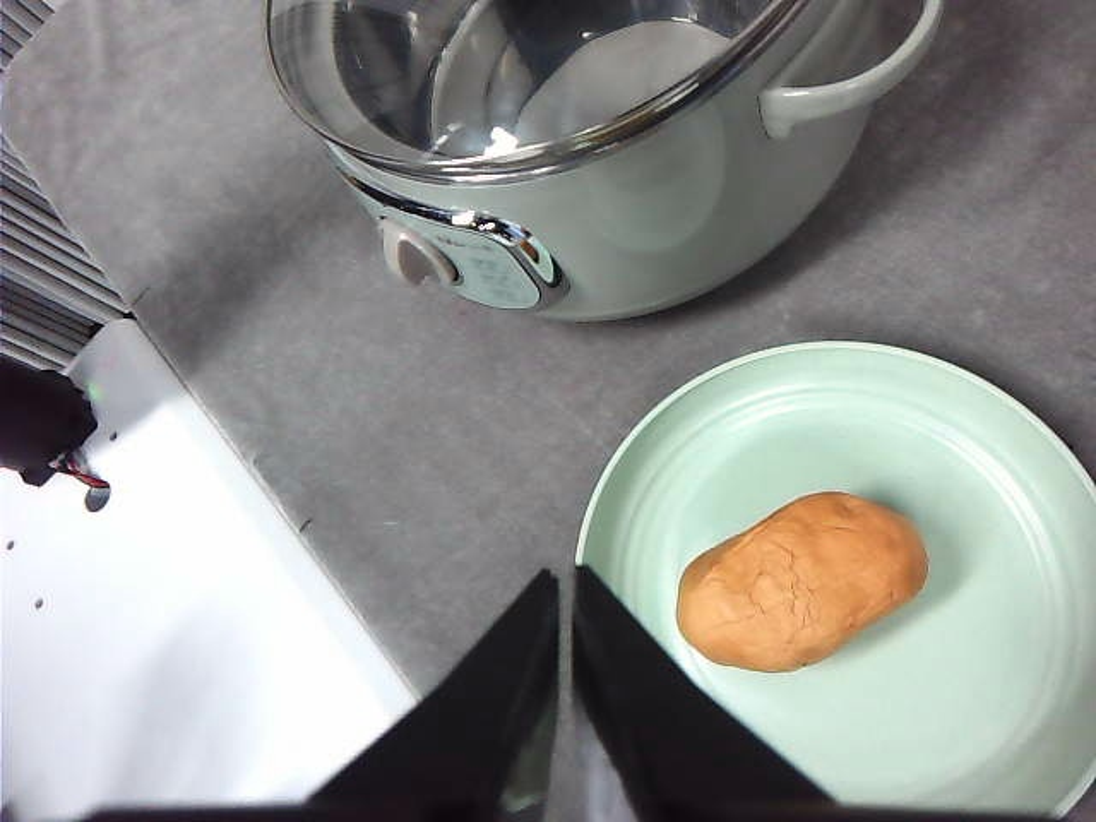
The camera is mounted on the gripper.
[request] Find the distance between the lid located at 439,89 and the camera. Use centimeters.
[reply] 40.9 centimeters
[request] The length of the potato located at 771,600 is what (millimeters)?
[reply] 88 millimeters
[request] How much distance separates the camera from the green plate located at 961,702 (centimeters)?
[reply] 28.5 centimeters
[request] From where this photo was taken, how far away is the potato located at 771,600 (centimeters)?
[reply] 26.8 centimeters
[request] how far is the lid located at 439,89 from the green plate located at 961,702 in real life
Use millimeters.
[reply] 369 millimeters
